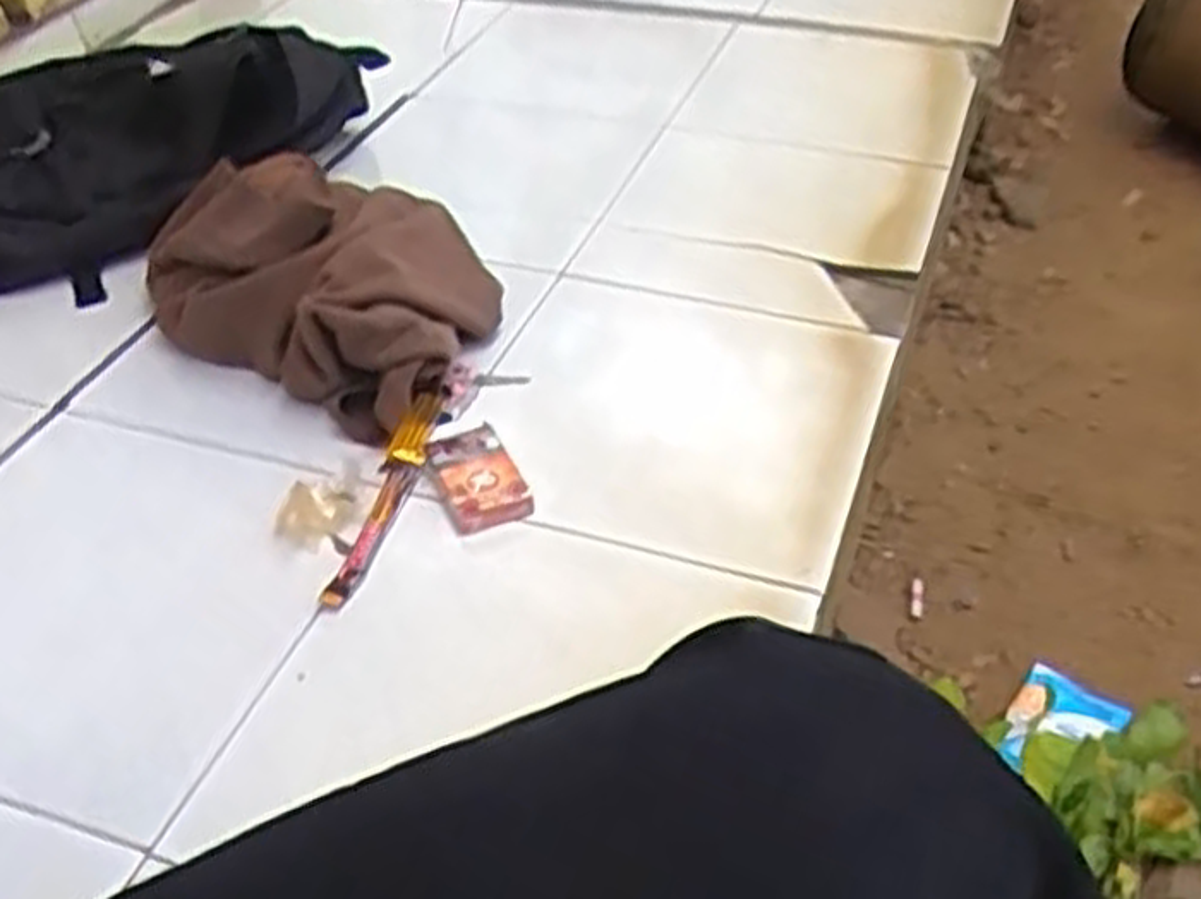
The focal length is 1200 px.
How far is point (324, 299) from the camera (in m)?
0.901
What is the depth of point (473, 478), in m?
0.838
